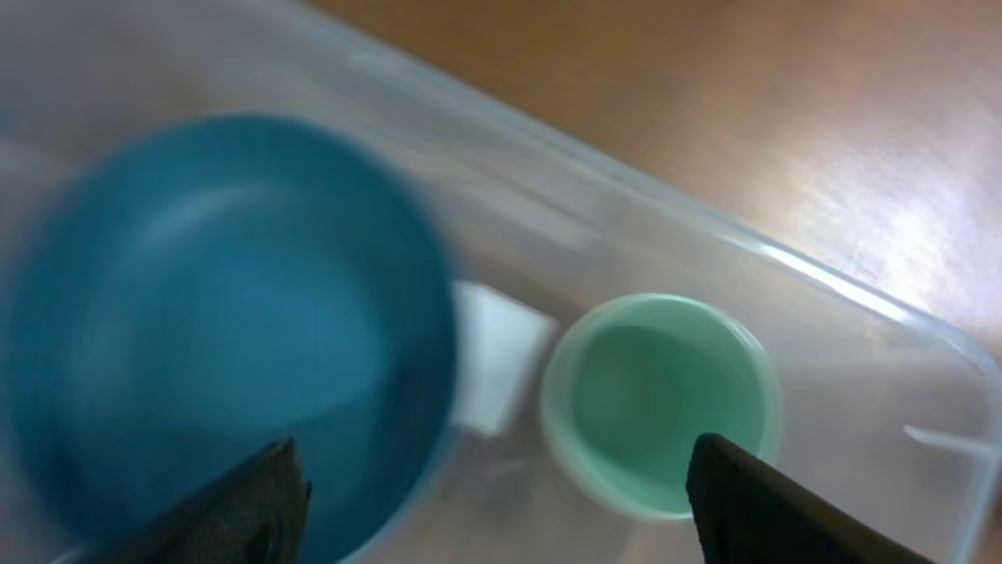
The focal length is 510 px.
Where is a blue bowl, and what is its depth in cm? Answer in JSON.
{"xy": [230, 320], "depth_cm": 26.1}
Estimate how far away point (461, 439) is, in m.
0.28
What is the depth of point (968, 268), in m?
0.30
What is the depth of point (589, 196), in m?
0.30
